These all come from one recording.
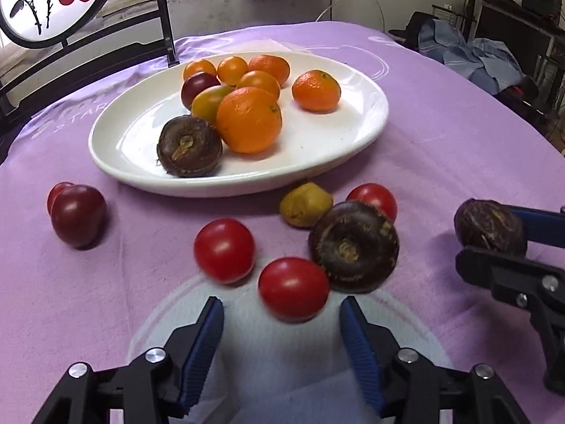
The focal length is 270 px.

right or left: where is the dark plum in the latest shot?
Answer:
left
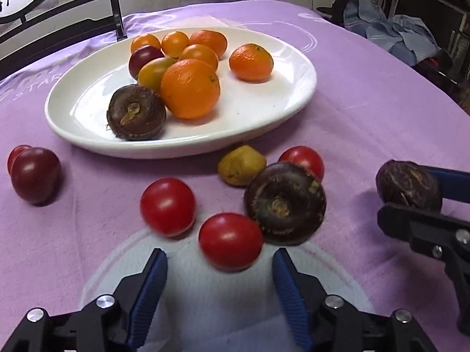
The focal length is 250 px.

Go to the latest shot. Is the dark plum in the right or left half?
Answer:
left
